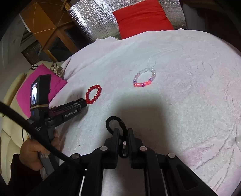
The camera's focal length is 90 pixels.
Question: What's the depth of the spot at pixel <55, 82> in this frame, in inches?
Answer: 18.4

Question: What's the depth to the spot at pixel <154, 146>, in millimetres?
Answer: 109

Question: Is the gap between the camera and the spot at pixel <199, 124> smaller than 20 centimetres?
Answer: Yes

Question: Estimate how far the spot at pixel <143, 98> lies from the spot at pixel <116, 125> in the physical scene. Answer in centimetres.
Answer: 6.4

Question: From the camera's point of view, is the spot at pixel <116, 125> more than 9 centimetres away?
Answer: Yes

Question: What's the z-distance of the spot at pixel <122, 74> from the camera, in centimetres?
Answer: 22.8

